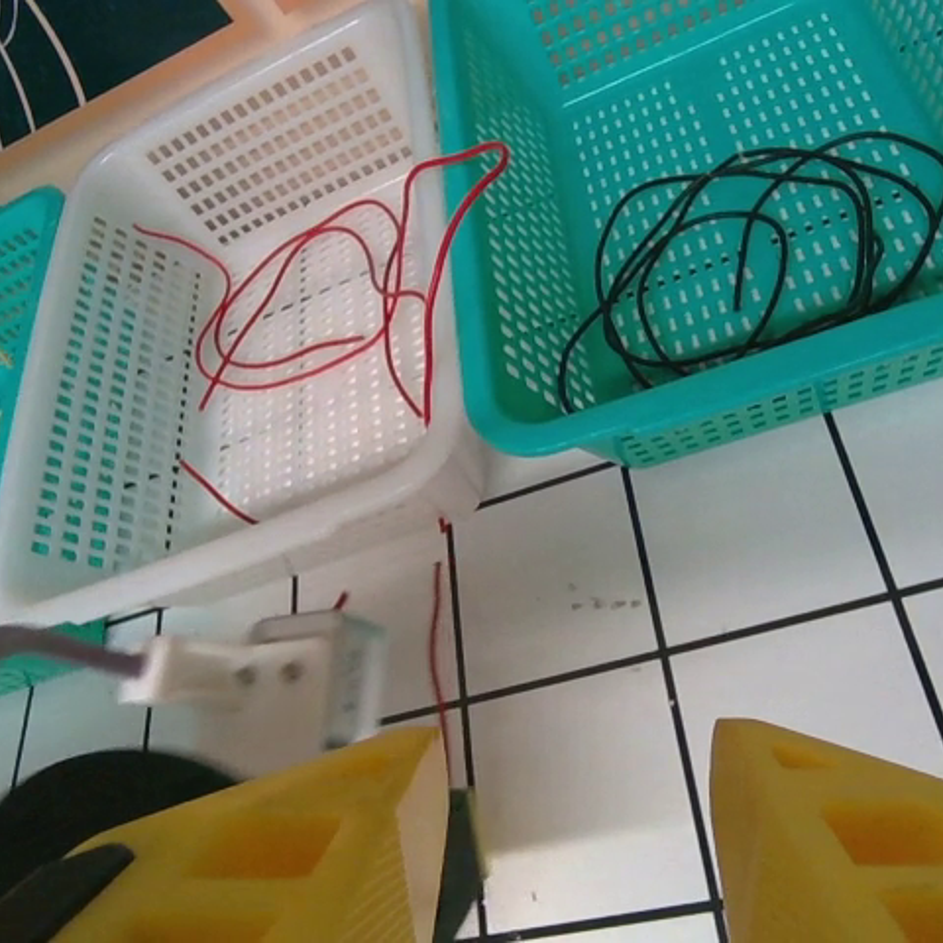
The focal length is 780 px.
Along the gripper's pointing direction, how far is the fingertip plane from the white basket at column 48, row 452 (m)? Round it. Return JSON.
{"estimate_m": 0.31}
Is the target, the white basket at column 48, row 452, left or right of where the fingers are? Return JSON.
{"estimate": "left"}
